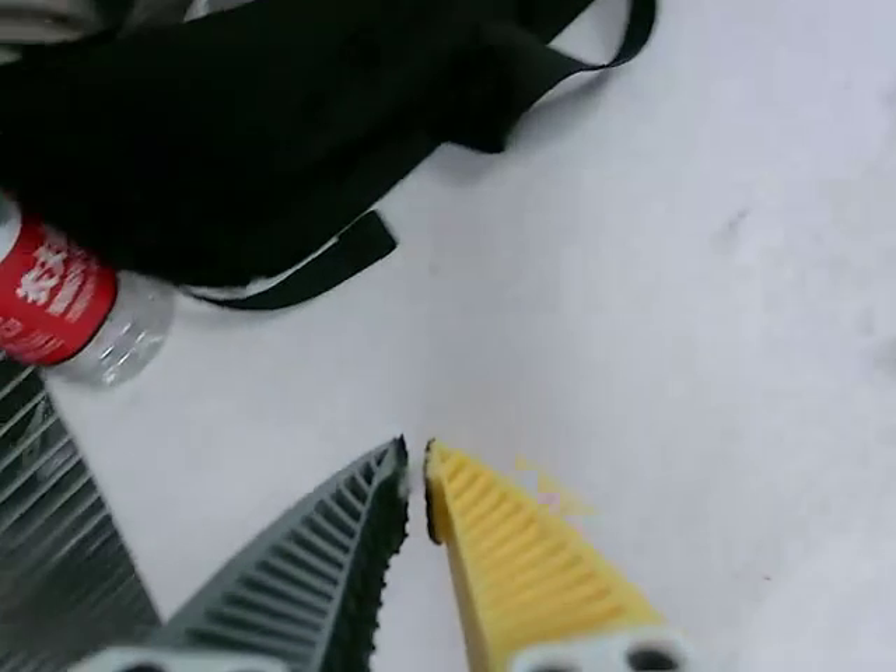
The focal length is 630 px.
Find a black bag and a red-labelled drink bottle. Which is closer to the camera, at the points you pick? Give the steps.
Black bag: at (221, 97), depth: about 21.6 cm
Red-labelled drink bottle: at (79, 318), depth: about 27.4 cm
Comparison: 21.6 < 27.4
Closer to the camera: black bag
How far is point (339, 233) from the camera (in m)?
0.297
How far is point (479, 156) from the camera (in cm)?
29.6
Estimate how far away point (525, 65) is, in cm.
24.8
